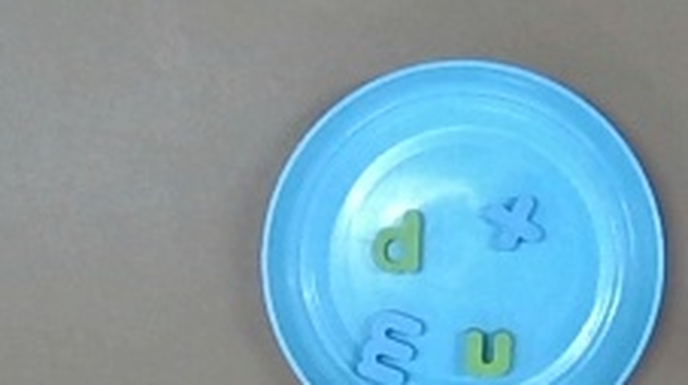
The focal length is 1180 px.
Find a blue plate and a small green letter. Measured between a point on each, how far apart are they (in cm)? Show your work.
Blue plate: pixel (462, 228), depth ≈ 60.4 cm
Small green letter: pixel (401, 244), depth ≈ 60.2 cm
Gap in the image plane ≈ 3.2 cm
Depth gap = 60.4 - 60.2 = 0.2 cm
Total distance = √(gap in the image plane² + depth gap²) = √(3.2² + 0.2²) = 3.2 cm
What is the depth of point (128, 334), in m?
0.611
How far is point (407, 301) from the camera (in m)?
0.605
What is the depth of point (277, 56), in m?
0.602
